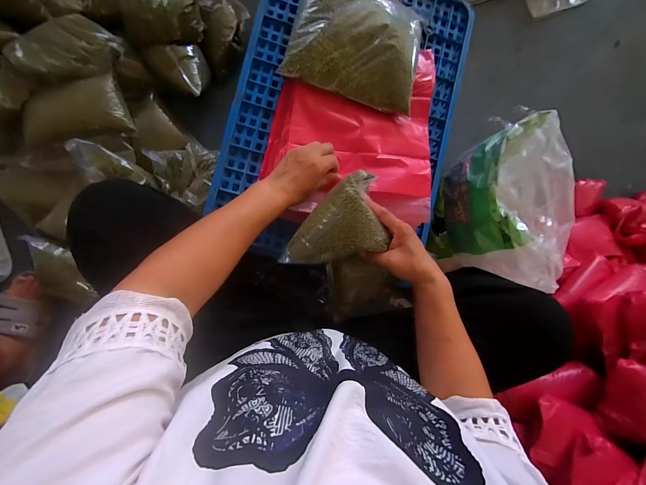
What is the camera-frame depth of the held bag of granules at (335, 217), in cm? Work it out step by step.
Opposite edges: (288, 242), (390, 242)
True size parallel to the image plane ≈ 14.6 cm
Size in pixels = 390 - 288 = 102 px
Focal length ≈ 280 px
Distance from the camera = focal length · true size / size in pixels = 280 · 14.6 / 102 = 40.1 cm
